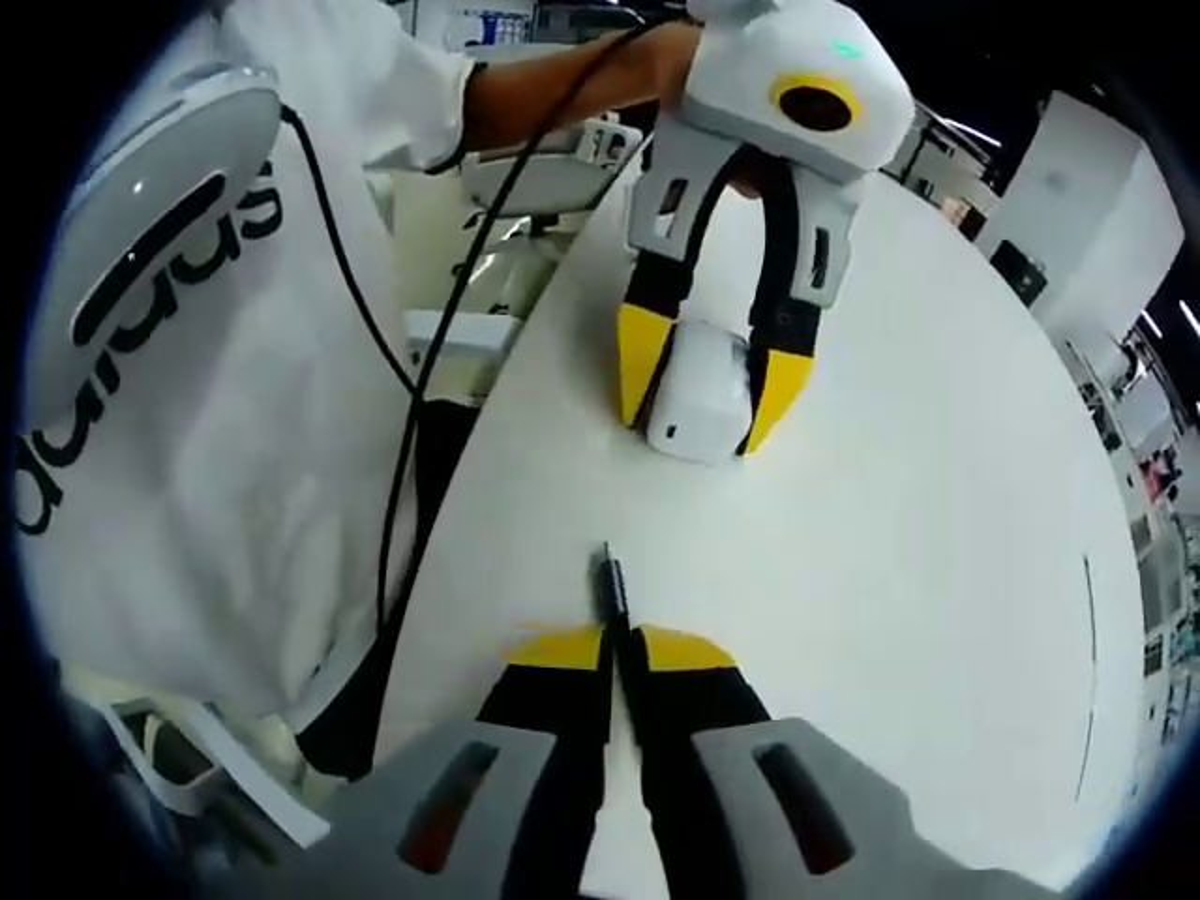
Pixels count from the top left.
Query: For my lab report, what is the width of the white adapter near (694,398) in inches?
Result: 1.4
